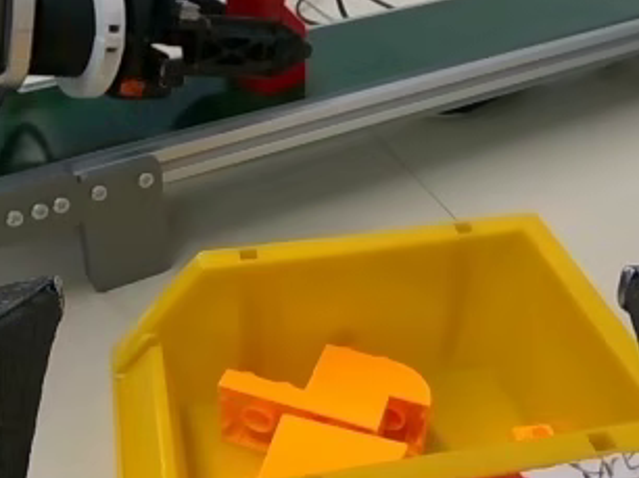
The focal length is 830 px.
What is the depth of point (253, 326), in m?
0.33
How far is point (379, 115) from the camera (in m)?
0.46
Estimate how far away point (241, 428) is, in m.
0.32
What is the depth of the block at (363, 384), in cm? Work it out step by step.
Actual size: about 4.5 cm
Edge pixels: (320, 361), (426, 419)
Size in the image = sqrt((426 - 320)^2 + (419 - 361)^2) = 121 px
Distance = focal length * actual size / size in the image = 830 * 4.5 / 121 = 30.9 cm
